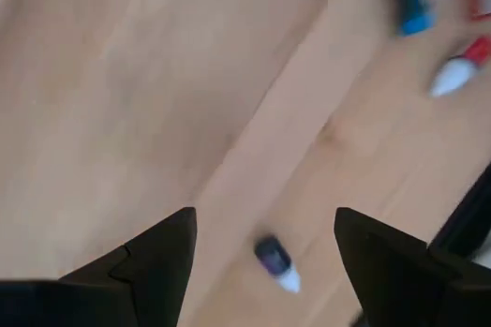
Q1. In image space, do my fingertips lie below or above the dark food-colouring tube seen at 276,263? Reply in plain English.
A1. In the 2D image, the fingertips are above the dark food-colouring tube seen at 276,263.

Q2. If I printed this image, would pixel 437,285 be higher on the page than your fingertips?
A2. No.

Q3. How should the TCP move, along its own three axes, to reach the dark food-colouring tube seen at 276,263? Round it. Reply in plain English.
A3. The move is 0.01 metres to the right, 0.08 metres down and 0.08 metres forward.

